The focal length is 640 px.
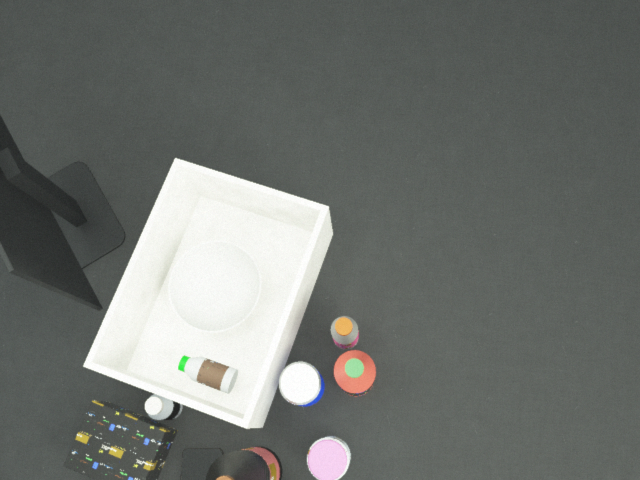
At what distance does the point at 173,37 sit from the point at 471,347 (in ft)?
3.073

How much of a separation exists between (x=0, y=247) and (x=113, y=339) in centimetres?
32.2

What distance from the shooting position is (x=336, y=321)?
110.3 cm

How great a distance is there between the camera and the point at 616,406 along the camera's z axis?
46.10 inches

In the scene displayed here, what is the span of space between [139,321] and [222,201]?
290 millimetres

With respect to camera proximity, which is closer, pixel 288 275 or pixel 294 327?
pixel 294 327

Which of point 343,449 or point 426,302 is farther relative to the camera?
point 426,302

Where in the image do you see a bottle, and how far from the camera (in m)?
(345, 332), 1.097 m

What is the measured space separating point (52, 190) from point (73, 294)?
25.9 centimetres

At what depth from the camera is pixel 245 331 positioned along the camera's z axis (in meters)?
1.251

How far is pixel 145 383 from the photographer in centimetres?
106.9

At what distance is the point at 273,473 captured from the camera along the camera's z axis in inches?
41.89

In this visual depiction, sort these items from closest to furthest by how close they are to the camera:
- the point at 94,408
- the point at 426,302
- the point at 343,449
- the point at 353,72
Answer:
the point at 343,449 < the point at 94,408 < the point at 426,302 < the point at 353,72

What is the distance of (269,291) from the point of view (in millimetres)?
1270

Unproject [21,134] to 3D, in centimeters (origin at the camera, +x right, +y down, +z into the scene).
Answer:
(-65.6, -23.2, 140.6)

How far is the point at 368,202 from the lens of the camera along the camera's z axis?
1.310 meters

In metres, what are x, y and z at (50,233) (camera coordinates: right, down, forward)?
(-0.475, -0.011, 1.127)

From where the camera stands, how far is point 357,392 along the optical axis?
1.061m

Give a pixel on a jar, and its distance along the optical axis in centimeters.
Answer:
[328,458], 104.1 centimeters
